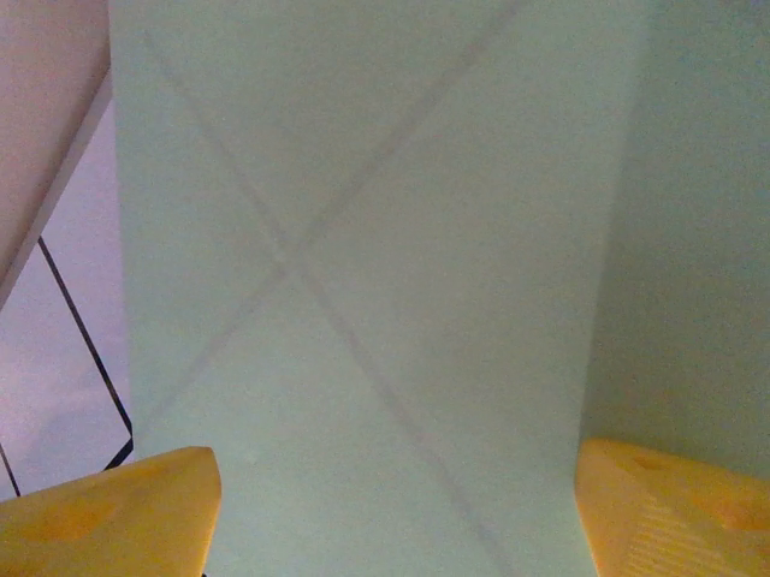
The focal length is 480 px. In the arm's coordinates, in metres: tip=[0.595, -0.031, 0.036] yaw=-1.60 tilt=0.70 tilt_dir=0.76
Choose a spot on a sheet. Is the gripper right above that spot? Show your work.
Sheet: pixel (361, 241)
Spot straight below the gripper: (436, 442)
Gap right in the image ≈ -0.017 m
Gap up in the image ≈ 0.048 m
Image right, in the arm's axes = (cos(yaw), sin(yaw)) = (cos(-1.60), sin(-1.60)) = (-0.029, -1.000)
Image up, in the arm's axes = (-sin(yaw), cos(yaw)) = (1.000, -0.029)
Move = gap right · image right + gap up · image up = -0.017 · (-0.029, -1.000) + 0.048 · (1.000, -0.029) = (0.048, 0.016) m
Goal = tip + move = (0.595, -0.031) + (0.048, 0.016) = (0.643, -0.015) m
Distance to move = √(0.048² + 0.016²) = 0.051 m
Lined up (within 0.02 m)? 0.051 ≥ 0.02, so no
